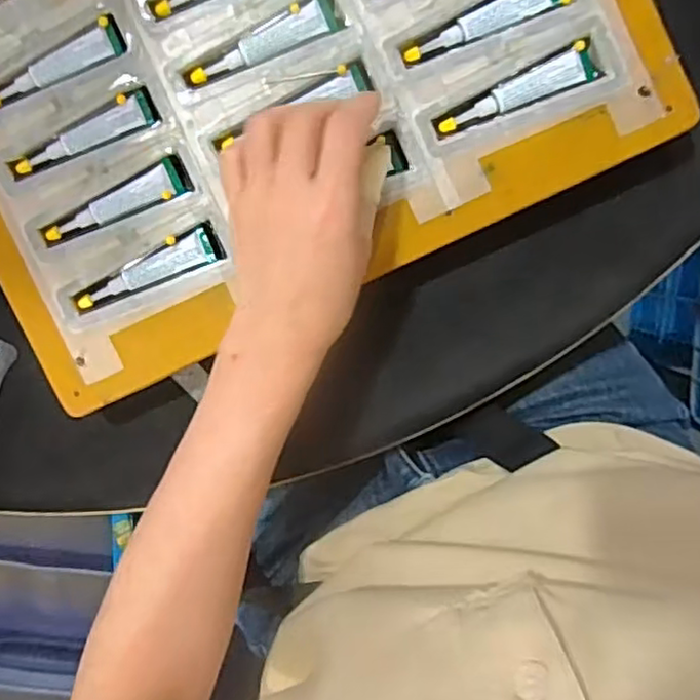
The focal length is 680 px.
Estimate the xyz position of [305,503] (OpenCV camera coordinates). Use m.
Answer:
(-0.034, 0.110, 0.496)

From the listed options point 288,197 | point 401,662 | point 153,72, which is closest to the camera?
point 401,662

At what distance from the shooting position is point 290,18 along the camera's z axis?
14.36 inches

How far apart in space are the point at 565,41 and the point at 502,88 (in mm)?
39

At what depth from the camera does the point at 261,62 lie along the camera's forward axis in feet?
1.213

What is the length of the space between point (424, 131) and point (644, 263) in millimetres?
156

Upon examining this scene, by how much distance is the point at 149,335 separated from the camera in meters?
0.386

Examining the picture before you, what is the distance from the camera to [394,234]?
37.8cm

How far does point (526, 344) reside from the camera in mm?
418

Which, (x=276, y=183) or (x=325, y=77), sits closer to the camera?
(x=276, y=183)

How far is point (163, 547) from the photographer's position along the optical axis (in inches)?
12.88

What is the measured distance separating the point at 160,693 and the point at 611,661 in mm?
207

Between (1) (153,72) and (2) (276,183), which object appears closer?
(2) (276,183)

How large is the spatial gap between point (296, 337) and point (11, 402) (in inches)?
8.93

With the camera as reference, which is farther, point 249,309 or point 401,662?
point 249,309

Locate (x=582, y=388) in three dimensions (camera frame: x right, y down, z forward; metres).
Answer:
(0.156, 0.025, 0.483)

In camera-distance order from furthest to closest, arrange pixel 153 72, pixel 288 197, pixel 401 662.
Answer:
pixel 153 72 > pixel 288 197 > pixel 401 662

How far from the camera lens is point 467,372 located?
42.3 cm

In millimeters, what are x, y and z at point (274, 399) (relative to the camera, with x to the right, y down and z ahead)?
(-38, 24, 336)

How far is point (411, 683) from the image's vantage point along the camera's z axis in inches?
9.09

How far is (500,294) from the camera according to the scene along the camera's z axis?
0.412 metres

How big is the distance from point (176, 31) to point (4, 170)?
0.416 ft

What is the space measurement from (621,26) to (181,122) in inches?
9.39
